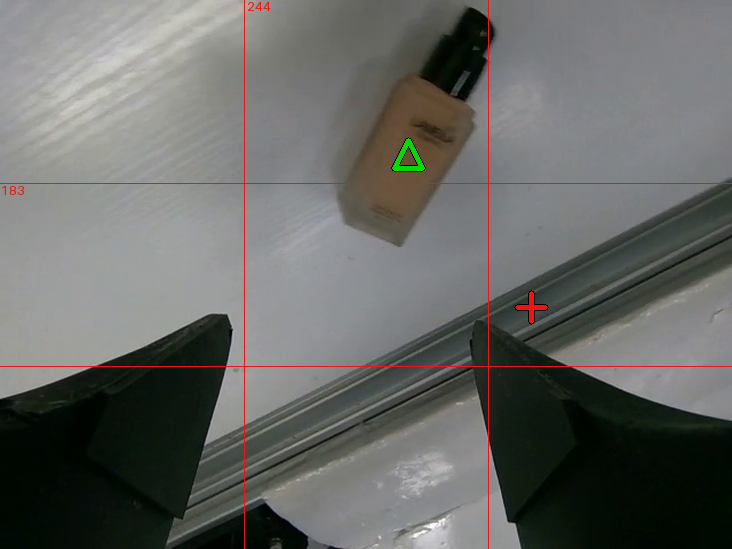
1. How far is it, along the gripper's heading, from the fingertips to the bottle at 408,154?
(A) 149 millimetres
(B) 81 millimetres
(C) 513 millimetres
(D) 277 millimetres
B
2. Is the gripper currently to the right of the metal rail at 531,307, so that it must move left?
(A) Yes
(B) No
B
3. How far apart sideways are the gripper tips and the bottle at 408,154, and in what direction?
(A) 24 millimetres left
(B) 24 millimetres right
B
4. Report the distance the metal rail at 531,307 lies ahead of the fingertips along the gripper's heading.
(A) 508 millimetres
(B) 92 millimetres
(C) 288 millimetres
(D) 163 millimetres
B
